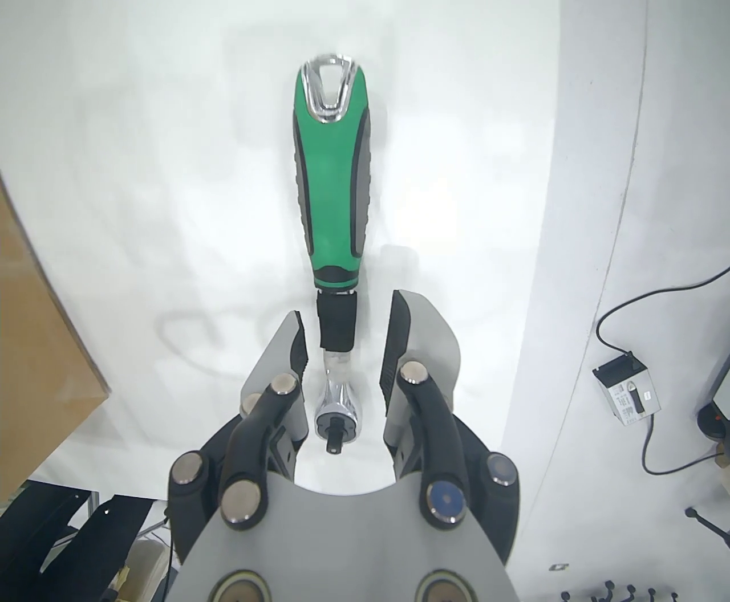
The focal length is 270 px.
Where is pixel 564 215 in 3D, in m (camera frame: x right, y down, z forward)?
(0.517, -0.233, 0.656)

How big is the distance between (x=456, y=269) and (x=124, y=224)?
18.0 centimetres

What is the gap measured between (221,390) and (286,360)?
0.136 metres

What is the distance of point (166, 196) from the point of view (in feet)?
0.447

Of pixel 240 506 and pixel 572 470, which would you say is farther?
pixel 572 470

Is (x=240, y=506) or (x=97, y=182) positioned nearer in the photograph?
(x=240, y=506)

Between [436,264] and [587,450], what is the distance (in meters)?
1.403

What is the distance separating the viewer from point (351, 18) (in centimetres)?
9.4

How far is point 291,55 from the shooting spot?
0.102 metres

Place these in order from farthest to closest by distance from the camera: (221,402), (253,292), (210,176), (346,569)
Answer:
(221,402) → (253,292) → (210,176) → (346,569)

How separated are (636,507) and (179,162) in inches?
84.98

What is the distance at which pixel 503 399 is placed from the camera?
181 millimetres

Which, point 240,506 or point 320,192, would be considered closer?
point 240,506

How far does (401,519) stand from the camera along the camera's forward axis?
0.184 feet

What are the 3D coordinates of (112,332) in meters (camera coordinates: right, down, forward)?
(-0.169, 0.016, 0.187)

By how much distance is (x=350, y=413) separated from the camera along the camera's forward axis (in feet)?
0.559

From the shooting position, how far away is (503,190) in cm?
12.0

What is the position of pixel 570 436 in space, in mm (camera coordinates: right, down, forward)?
(820, 486, 1031)

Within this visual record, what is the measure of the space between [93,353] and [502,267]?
28.2cm

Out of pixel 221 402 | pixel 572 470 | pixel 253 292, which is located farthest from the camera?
pixel 572 470

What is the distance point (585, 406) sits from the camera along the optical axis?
3.114ft

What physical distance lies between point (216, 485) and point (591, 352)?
1.069 m

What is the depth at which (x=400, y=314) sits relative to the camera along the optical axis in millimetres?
113
